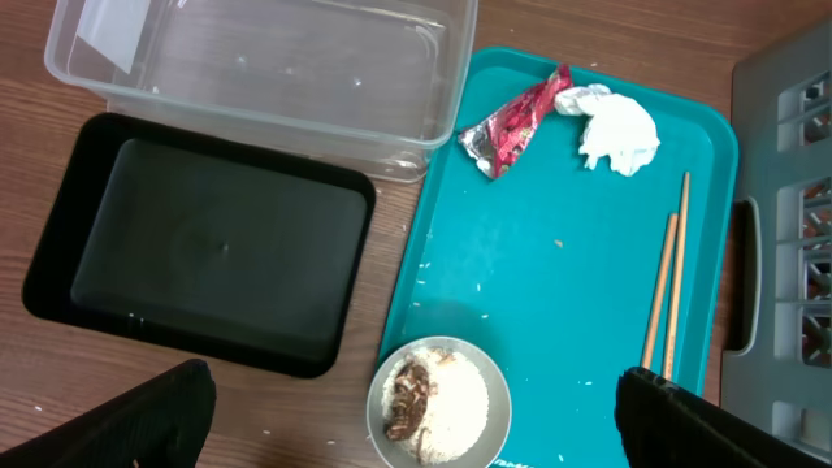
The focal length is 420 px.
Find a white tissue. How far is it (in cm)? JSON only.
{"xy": [619, 137], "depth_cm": 40.2}
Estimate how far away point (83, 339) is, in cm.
37.8
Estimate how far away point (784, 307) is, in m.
0.37
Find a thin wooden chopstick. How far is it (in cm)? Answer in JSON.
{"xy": [674, 216], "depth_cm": 42.9}
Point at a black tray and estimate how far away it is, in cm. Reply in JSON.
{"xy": [198, 255], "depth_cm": 39.4}
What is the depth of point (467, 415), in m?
0.37
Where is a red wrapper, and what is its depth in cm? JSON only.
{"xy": [495, 141], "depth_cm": 40.2}
